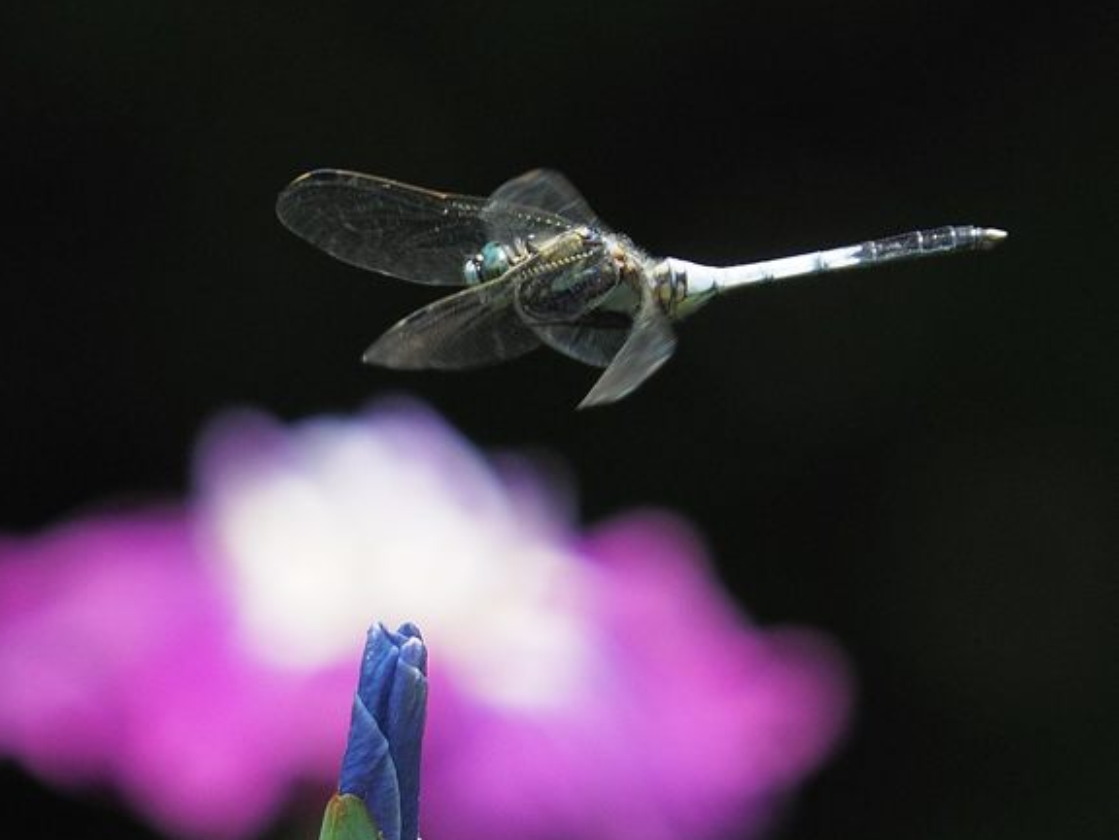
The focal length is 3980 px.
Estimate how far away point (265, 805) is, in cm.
56.7
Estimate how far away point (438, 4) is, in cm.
85.3
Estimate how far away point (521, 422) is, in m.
0.836
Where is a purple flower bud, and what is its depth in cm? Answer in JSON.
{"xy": [391, 741], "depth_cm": 32.6}
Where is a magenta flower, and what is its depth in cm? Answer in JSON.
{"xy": [274, 625], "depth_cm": 58.6}
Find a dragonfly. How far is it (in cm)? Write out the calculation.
Location: (544, 273)
Edge pixels: (282, 218), (1005, 236)
Size in the image = sqrt((1005 - 282)**2 + (236 - 218)**2) = 723 px
True size ~ 7.1 cm
Depth = focal length * true size / size in the image = 3980 * 7.1 / 723 = 39.1 cm
